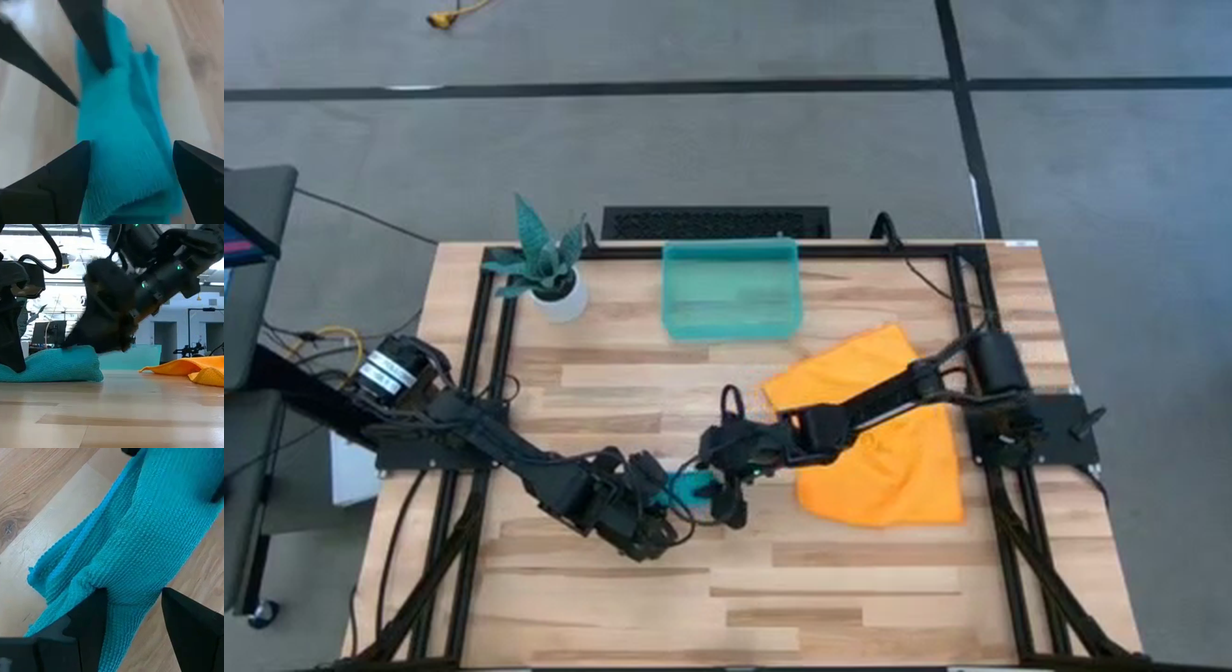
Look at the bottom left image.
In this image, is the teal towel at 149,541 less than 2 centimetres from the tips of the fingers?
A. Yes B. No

B

